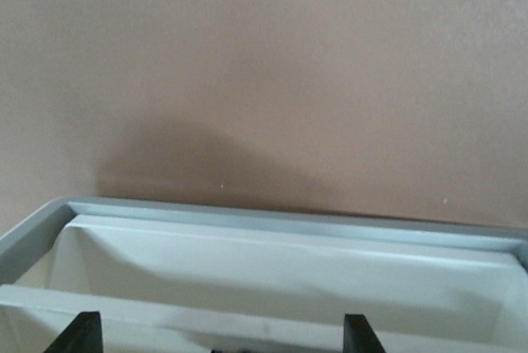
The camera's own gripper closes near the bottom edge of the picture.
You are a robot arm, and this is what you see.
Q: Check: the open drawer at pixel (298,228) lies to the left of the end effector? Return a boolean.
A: false
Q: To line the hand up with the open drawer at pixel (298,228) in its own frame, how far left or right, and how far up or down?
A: right 3.8 centimeters / up 3.1 centimeters
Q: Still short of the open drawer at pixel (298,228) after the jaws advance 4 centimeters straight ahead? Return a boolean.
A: true
